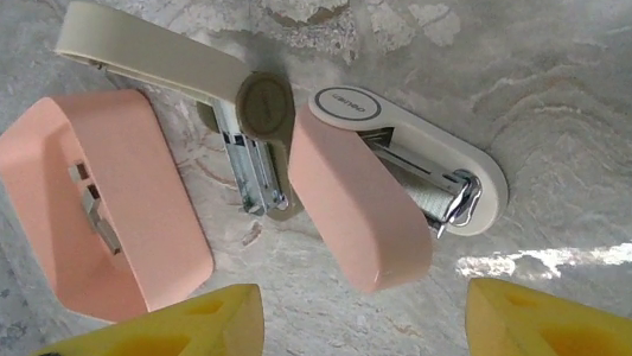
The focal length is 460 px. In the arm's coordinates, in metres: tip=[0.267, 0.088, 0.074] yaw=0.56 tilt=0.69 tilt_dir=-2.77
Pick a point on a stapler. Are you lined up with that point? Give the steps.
Stapler: at (383, 180)
Where the gripper would land if lowered vertically: (408, 265)
Offset right in the image ≈ -0.015 m
Offset up in the image ≈ 0.013 m
Image right, in the arm's axes = (cos(yaw), sin(yaw)) = (cos(0.56), sin(0.56)) = (0.847, 0.531)
Image up, in the arm's axes = (-sin(yaw), cos(yaw)) = (-0.531, 0.847)
Move = offset right × image right + offset up × image up = -0.015 × (0.847, 0.531) + 0.013 × (-0.531, 0.847) = (-0.020, 0.003) m
New position = tip + move = (0.267, 0.088) + (-0.020, 0.003) = (0.247, 0.091) m
Distance to move = √((-0.020)² + 0.003²) = 0.02022 m
Lined up (within 0.02 m)? 0.02022 ≥ 0.02, so no
